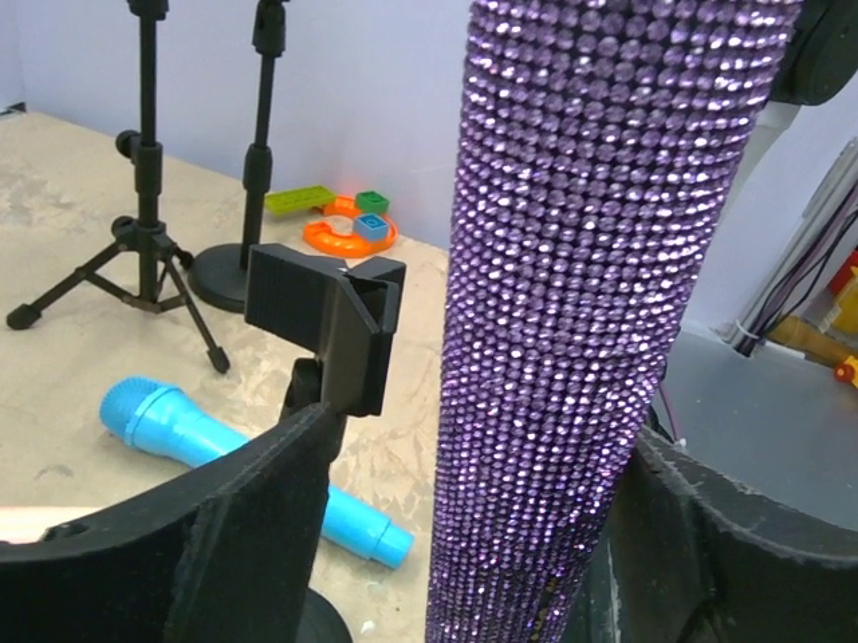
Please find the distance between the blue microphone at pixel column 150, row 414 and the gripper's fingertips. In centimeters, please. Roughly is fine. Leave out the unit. 33
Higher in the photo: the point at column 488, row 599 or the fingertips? the fingertips
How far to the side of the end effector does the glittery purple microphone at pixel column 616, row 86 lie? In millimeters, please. right: 21
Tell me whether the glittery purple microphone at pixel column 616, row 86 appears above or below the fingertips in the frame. above
